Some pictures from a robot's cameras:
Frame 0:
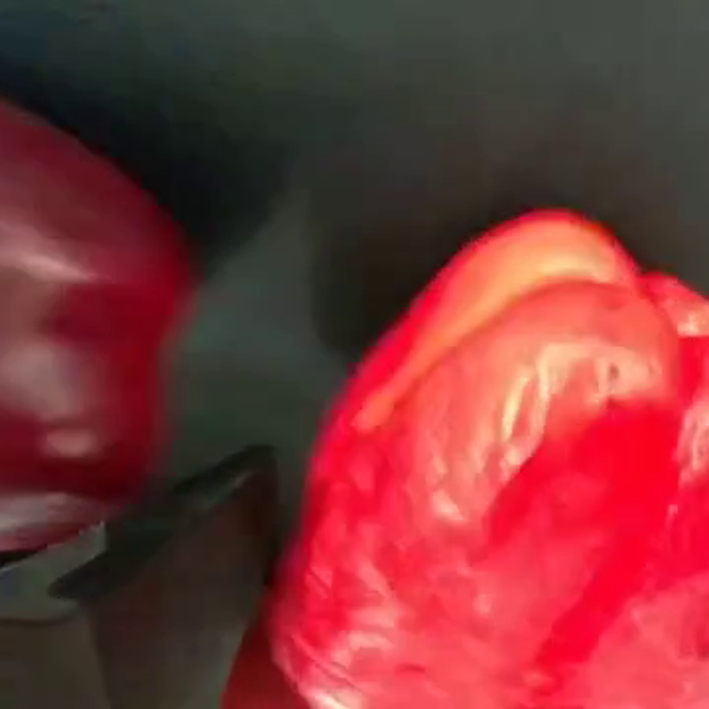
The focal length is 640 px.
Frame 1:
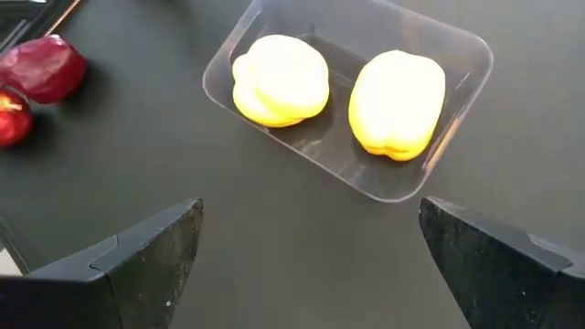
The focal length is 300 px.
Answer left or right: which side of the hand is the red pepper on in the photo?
left
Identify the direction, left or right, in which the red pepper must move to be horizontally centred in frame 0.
left
